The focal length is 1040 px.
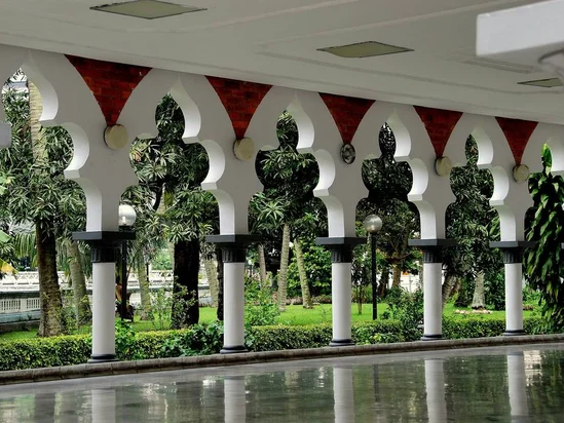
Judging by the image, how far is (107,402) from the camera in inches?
421

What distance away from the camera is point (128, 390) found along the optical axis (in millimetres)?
12042

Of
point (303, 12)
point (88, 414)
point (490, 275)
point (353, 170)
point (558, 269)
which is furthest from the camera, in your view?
point (490, 275)

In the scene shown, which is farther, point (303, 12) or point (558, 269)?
point (558, 269)

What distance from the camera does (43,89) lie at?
1415cm

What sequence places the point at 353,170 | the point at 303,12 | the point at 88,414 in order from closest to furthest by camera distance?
the point at 88,414 < the point at 303,12 < the point at 353,170

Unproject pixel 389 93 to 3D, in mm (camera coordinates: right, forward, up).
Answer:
(1858, 17921, 2026)

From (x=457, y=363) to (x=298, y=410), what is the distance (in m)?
6.12

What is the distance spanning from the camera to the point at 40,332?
84.0 feet

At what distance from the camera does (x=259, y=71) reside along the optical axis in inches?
613

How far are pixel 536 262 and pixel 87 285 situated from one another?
2260 centimetres

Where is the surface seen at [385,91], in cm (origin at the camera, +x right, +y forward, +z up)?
(177, 1772, 204)

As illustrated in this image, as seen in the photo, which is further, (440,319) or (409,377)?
(440,319)

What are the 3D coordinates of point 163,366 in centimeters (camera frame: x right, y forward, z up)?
(-173, 1518, -226)

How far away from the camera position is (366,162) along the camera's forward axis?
2547cm

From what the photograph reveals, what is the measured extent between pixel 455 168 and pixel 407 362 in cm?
1190

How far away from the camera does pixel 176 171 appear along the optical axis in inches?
926

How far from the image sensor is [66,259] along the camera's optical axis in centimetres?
2874

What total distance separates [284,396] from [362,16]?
14.4ft

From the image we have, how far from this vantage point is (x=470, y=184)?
2735 cm

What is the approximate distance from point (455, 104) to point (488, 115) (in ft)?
5.96

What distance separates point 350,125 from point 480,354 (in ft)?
15.0

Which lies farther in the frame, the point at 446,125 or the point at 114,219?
the point at 446,125
